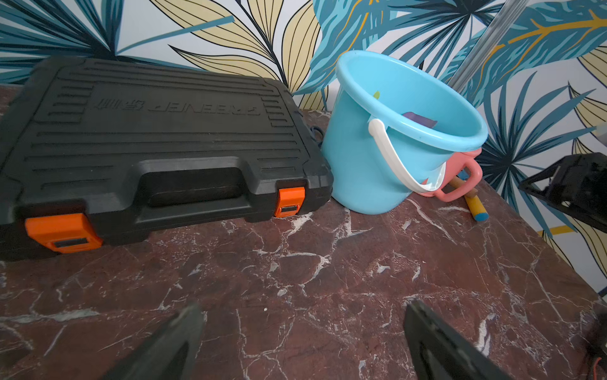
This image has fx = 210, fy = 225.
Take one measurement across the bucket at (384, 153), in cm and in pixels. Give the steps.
True size ≈ 17.7 cm
Opposite edges: (329, 125), (469, 151)
Apparent size = √((469 - 329)² + (151 - 125)²) = 142 px
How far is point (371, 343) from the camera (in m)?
0.256
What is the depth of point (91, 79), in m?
0.290
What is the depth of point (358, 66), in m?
0.338
